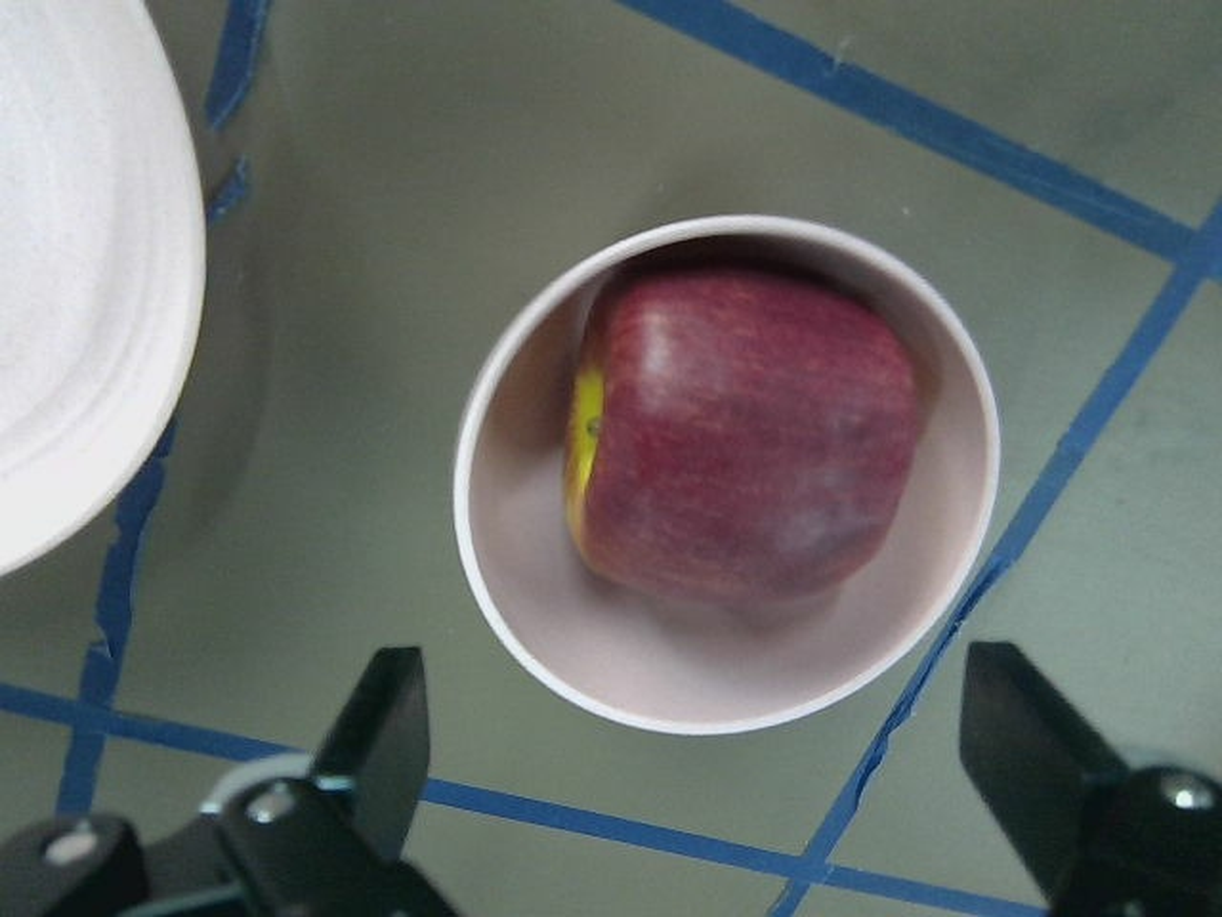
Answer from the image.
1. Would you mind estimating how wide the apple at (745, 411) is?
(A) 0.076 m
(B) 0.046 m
(A) 0.076 m
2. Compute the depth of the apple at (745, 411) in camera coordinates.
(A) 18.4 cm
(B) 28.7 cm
(A) 18.4 cm
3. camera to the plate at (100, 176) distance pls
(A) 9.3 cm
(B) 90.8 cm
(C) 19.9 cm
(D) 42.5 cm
(C) 19.9 cm
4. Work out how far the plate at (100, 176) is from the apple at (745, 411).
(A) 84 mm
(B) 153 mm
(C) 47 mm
(B) 153 mm
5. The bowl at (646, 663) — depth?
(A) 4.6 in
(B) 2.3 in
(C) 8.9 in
(C) 8.9 in
